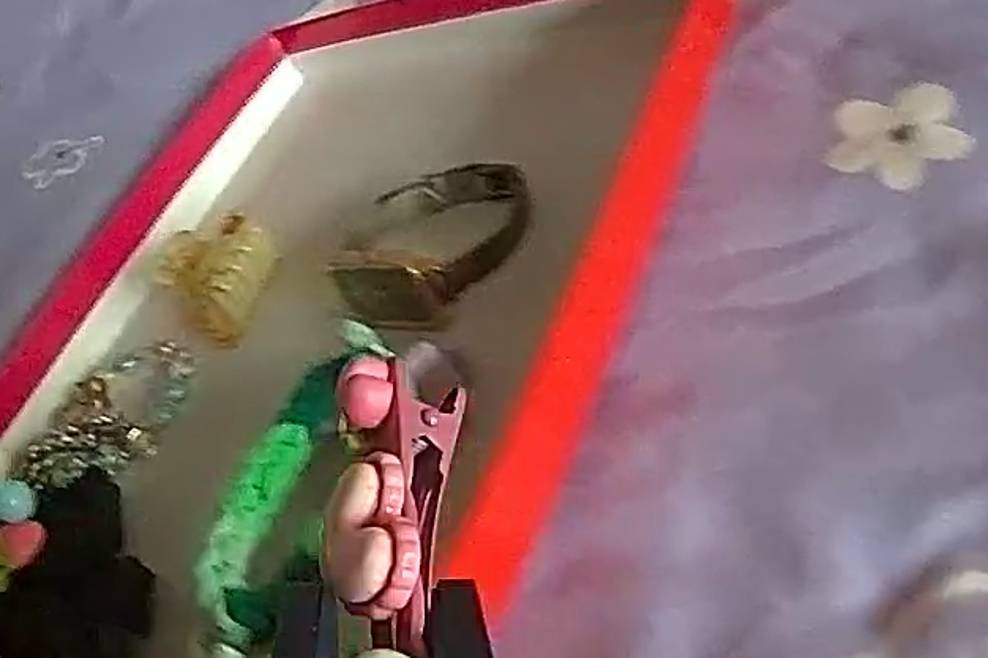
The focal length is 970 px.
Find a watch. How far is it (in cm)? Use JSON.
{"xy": [396, 292], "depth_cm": 27.2}
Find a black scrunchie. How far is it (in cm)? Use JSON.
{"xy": [81, 613], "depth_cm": 23.3}
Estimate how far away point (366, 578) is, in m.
0.114
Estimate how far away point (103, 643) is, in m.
0.229
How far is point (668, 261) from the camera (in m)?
0.248
